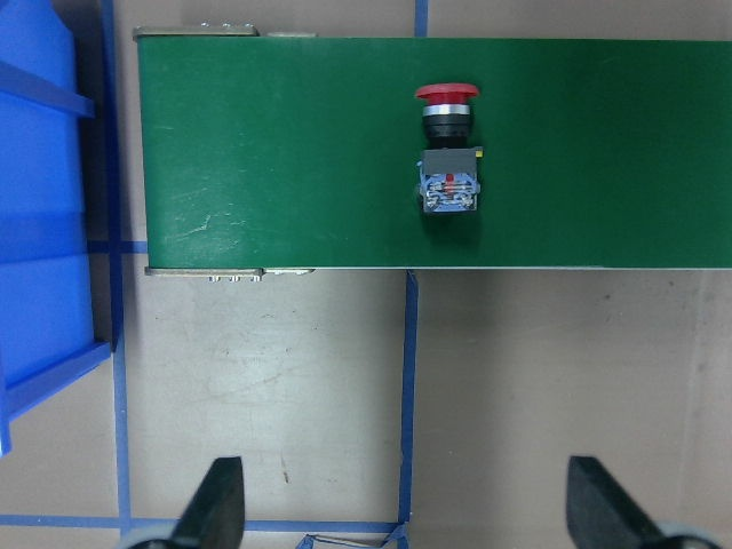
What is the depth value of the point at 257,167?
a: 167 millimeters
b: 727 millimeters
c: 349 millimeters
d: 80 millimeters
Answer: c
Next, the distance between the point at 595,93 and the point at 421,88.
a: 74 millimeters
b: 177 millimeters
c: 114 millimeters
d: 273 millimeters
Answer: c
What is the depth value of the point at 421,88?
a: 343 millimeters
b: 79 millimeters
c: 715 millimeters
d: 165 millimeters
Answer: a
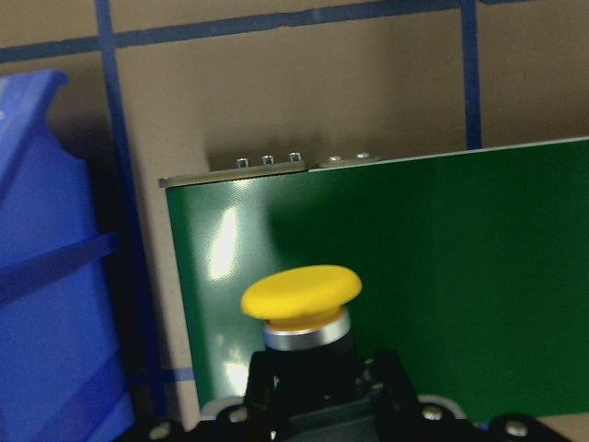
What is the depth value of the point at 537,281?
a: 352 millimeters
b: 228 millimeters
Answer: b
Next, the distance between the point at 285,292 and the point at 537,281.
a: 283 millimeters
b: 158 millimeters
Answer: b
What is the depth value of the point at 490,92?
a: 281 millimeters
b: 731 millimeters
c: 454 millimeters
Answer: a
